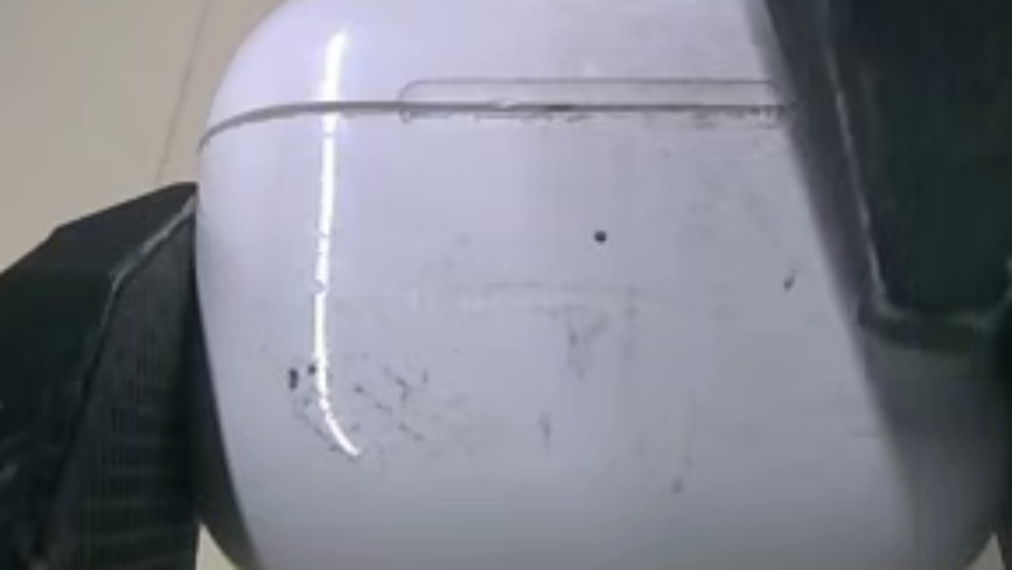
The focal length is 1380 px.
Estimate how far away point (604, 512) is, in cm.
7.5
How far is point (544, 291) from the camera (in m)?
0.079
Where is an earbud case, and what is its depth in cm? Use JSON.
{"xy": [579, 312], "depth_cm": 7.8}
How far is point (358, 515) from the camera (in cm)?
7.6
